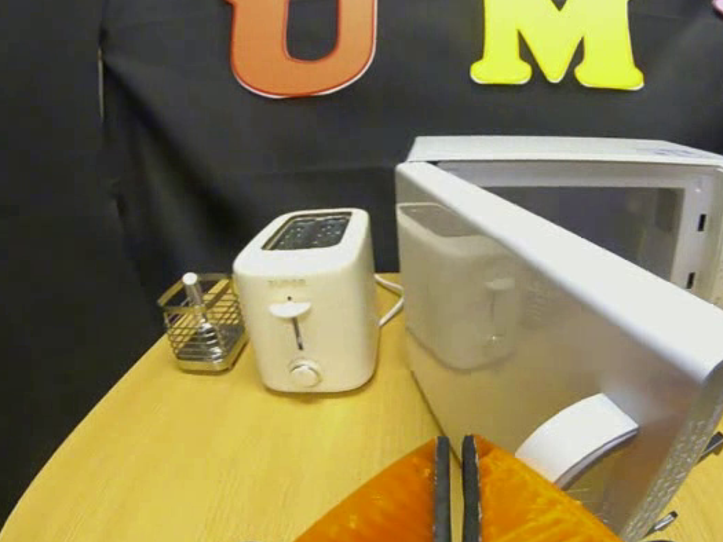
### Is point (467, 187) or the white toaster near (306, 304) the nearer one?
point (467, 187)

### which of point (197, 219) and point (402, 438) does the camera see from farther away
point (197, 219)

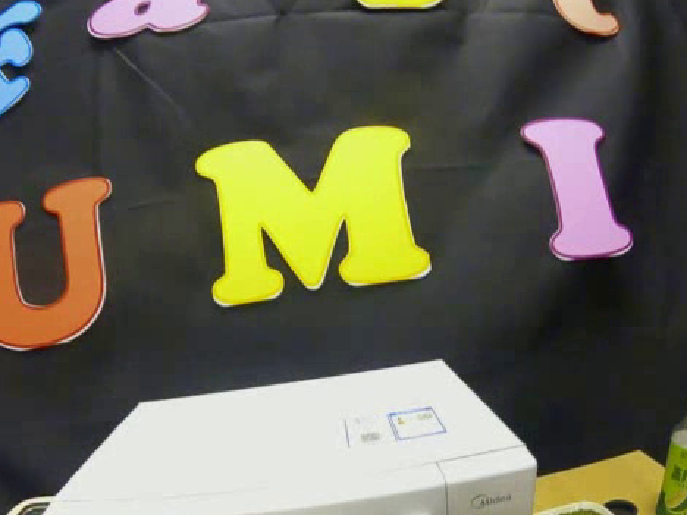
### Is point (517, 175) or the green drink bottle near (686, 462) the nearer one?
green drink bottle near (686, 462)

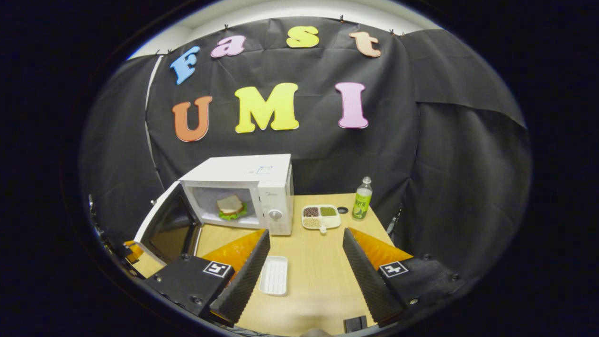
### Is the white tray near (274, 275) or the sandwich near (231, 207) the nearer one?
white tray

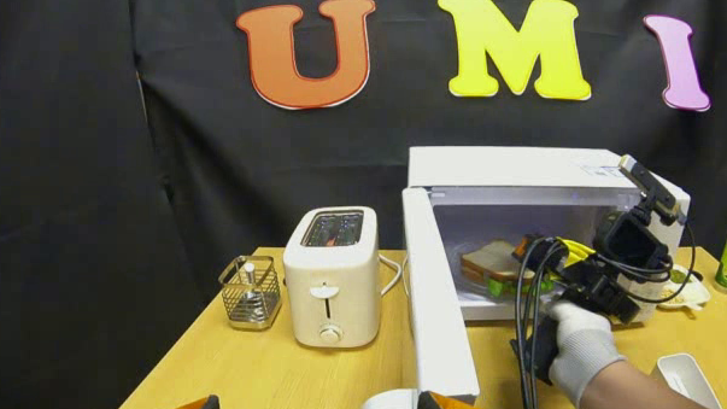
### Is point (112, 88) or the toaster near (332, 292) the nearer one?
toaster near (332, 292)

